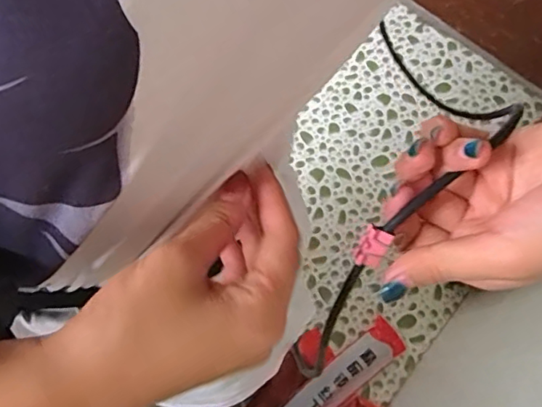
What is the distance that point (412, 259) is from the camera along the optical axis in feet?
0.762

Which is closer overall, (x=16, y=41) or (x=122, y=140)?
(x=16, y=41)

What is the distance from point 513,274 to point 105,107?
0.160 metres

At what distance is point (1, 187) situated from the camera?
18.5 centimetres

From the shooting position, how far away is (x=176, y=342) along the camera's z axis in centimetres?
20.0

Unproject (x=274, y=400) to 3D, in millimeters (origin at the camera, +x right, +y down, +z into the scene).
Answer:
(7, 419, 1160)

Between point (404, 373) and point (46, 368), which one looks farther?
point (404, 373)

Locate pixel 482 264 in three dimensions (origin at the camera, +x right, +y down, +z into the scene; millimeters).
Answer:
(83, 24, 214)

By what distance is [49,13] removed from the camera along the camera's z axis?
0.406ft

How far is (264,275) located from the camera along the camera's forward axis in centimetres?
22.2

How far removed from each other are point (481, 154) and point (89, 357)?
6.65 inches

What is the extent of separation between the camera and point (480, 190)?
253 mm

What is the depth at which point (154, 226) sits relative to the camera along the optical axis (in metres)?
0.257

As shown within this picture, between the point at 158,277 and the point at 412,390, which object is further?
the point at 412,390

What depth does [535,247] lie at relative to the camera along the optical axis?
0.675ft

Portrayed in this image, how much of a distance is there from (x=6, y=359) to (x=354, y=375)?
109.5 centimetres

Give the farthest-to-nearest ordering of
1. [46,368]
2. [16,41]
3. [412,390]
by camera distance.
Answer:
[412,390], [46,368], [16,41]

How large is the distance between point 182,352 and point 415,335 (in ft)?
3.818

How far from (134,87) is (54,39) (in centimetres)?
2.5

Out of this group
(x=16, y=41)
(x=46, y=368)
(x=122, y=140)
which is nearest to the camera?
(x=16, y=41)

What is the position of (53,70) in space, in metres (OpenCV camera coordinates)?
(-0.055, -0.033, 0.137)

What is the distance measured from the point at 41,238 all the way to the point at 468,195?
0.632 feet

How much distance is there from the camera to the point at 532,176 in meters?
0.237
